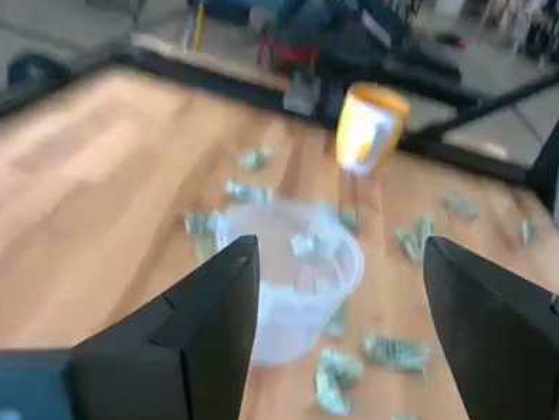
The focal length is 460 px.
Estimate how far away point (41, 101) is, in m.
0.457
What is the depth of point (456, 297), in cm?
8.8
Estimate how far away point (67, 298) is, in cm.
29.1
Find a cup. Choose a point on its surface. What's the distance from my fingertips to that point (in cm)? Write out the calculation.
Where the fingertips would meet: pixel (344, 256), depth ≈ 11.0 cm
Cup: pixel (362, 138), depth ≈ 52.3 cm
Forward = object depth - fingertip depth = 52.3 - 11.0 = 41.3 cm
Right of the fingertips ≈ 5.9 cm
Down from the fingertips ≈ -6.2 cm
Straight-line distance = √(forward² + right² + down²) = √(41.3² + 5.9² + (-6.2)²) = 42.2 cm
